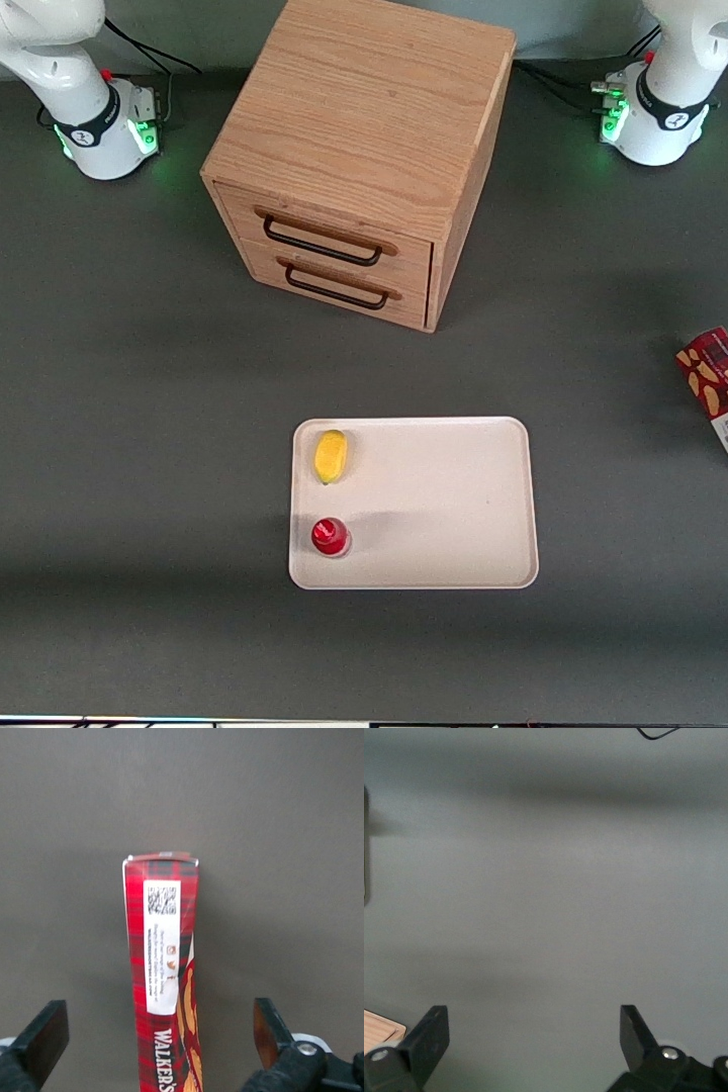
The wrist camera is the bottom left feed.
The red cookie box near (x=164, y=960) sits 0.022 meters from the gripper's fingertips.
